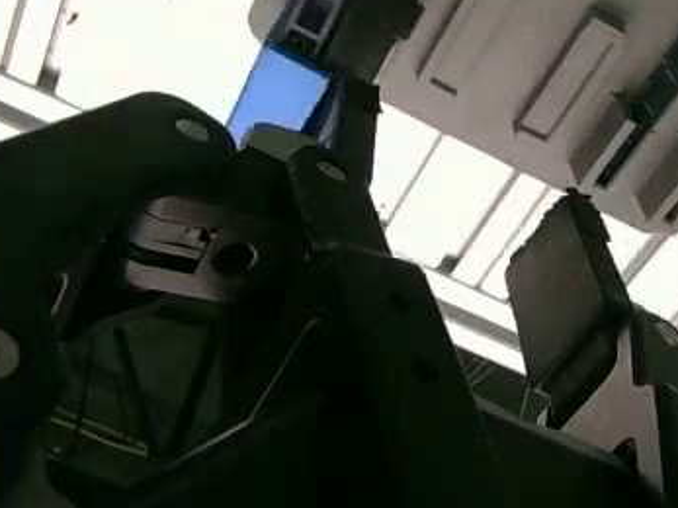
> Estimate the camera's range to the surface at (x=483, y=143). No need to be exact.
About 33 cm.
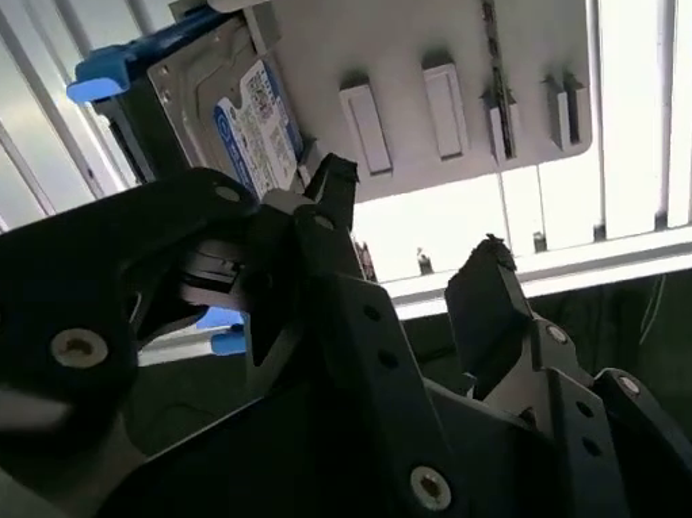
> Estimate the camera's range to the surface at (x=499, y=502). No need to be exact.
About 7 cm.
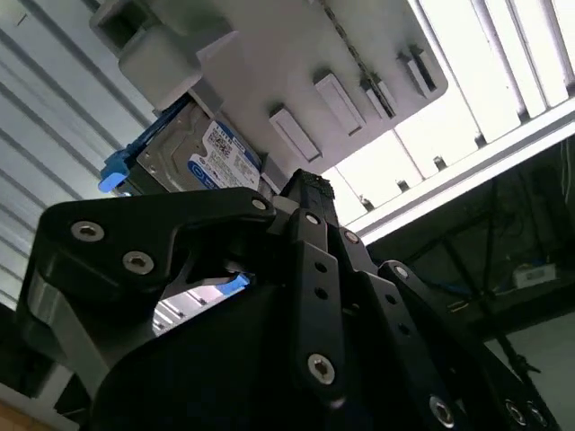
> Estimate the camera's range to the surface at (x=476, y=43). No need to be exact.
About 28 cm.
